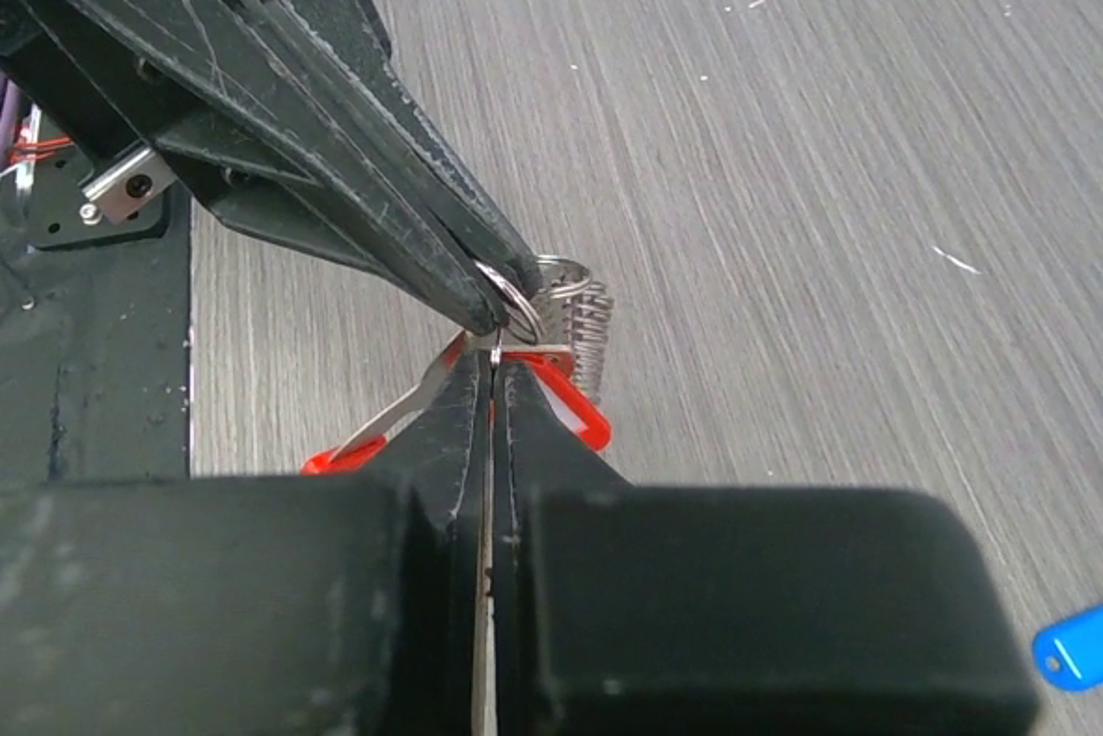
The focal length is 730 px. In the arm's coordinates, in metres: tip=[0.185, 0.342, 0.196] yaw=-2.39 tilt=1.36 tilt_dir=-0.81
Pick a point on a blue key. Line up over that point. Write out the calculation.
Blue key: at (1068, 651)
Where the gripper would land: (495, 376)
Error right in the picture ≈ 0.027 m
Error up in the picture ≈ -0.053 m
Picture right, in the arm's axes = (cos(yaw), sin(yaw)) = (cos(-2.39), sin(-2.39)) = (-0.731, -0.683)
Picture up, in the arm's axes = (-sin(yaw), cos(yaw)) = (0.683, -0.731)
Move = error right × picture right + error up × picture up = 0.027 × (-0.731, -0.683) + (-0.053) × (0.683, -0.731) = (-0.056, 0.020) m
Goal = tip + move = (0.185, 0.342) + (-0.056, 0.020) = (0.129, 0.362) m
Distance to move = √((-0.056)² + 0.020²) = 0.059 m
Lined up before the move (within 0.02 m)? 0.059 ≥ 0.02, so no
